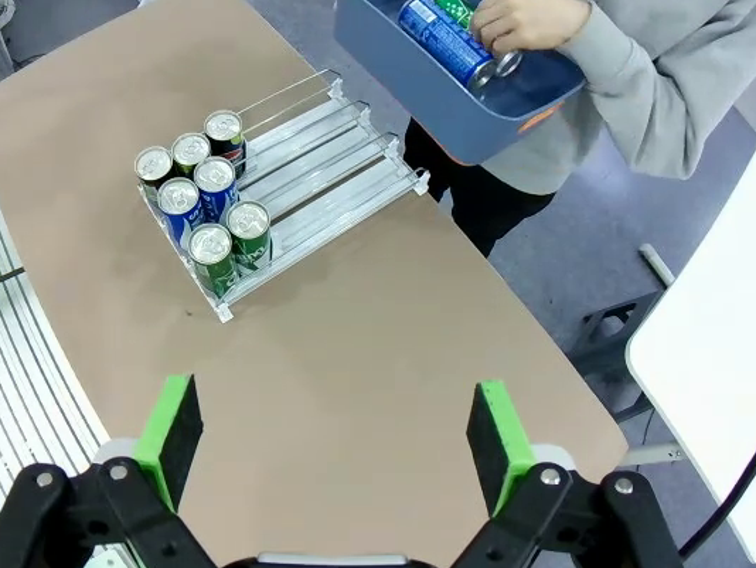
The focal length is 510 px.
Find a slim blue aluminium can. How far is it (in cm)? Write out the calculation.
Pixel: (177, 196)
Opposite edges: (167, 217), (203, 210)
Span in the image = sqrt((203 - 167)^2 + (217 - 210)^2) = 37 px
True span ≈ 4.5 cm
Depth = focal length * true span / span in the image = 510 * 4.5 / 37 = 62.0 cm
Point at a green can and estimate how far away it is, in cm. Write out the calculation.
Pixel: (208, 242)
Opposite edges: (195, 267), (231, 254)
Span in the image = sqrt((231 - 195)^2 + (267 - 254)^2) = 38 px
True span ≈ 4.5 cm
Depth = focal length * true span / span in the image = 510 * 4.5 / 38 = 60.4 cm
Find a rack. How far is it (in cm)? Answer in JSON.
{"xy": [322, 170], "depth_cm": 79.0}
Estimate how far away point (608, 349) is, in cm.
135.0
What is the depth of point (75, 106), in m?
0.814
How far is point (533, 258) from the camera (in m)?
1.783
